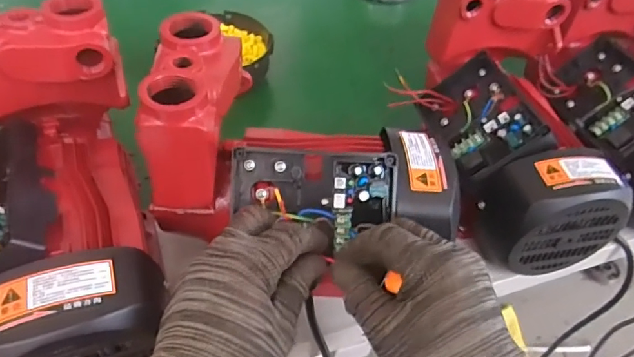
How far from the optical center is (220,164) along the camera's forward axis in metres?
0.385

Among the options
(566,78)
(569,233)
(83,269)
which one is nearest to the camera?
(83,269)

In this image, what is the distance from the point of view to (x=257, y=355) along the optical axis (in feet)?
0.898

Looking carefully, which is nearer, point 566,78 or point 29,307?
point 29,307

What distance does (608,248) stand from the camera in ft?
1.760

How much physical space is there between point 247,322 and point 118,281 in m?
0.092

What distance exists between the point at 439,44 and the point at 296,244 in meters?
0.290

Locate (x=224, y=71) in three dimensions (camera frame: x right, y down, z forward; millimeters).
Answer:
(-65, -75, 340)

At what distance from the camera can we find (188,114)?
11.85 inches

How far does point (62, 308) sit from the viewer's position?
0.283 metres

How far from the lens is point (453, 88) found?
19.88 inches

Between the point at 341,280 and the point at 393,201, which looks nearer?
the point at 341,280

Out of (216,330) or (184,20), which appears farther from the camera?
(184,20)

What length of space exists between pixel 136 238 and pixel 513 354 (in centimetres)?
26.2

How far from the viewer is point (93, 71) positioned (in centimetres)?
35.7

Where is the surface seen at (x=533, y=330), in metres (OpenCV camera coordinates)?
(0.579, 0.407, 1.325)

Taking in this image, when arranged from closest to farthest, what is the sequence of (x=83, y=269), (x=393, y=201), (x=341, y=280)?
(x=83, y=269) < (x=341, y=280) < (x=393, y=201)

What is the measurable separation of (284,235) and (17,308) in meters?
0.161

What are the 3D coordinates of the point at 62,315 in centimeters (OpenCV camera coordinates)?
(-14.9, 8.0, 28.3)

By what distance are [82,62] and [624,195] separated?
44.2cm

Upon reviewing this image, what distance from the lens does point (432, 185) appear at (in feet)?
1.257

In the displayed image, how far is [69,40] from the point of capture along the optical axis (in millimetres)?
353

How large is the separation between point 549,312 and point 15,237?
1339 millimetres
